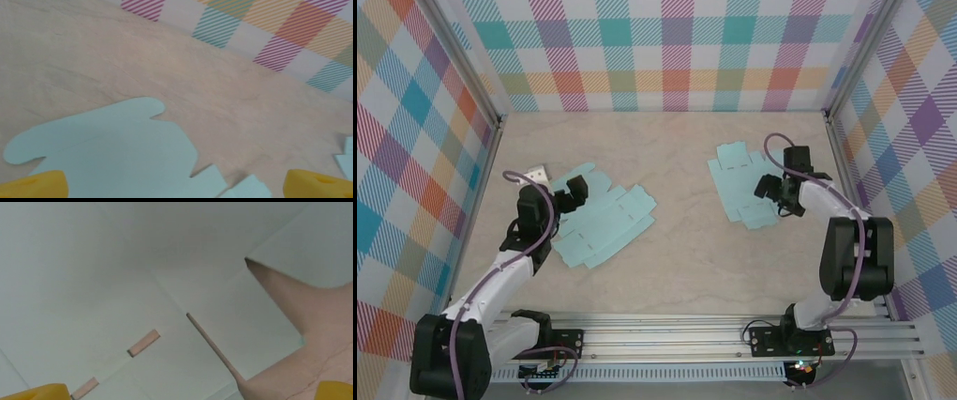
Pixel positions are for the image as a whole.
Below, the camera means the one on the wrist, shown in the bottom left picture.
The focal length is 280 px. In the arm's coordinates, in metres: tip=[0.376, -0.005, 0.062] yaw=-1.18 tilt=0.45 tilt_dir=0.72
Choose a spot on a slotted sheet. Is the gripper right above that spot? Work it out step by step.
Slotted sheet: pixel (142, 236)
Where the gripper would land: (205, 358)
Offset right in the picture: about -0.032 m
Offset up in the picture: about 0.063 m
Picture right, in the arm's axes = (cos(yaw), sin(yaw)) = (cos(-1.18), sin(-1.18)) = (0.381, -0.925)
Picture up, in the arm's axes = (-sin(yaw), cos(yaw)) = (0.925, 0.381)
Move = offset right * picture right + offset up * picture up = -0.032 * (0.381, -0.925) + 0.063 * (0.925, 0.381) = (0.046, 0.054) m
Target = tip + move = (0.376, -0.005) + (0.046, 0.054) = (0.422, 0.049) m
Length of the move = sqrt(0.046^2 + 0.054^2) = 0.071 m
Lined up (within 0.02 m)? 0.071 >= 0.02, so no
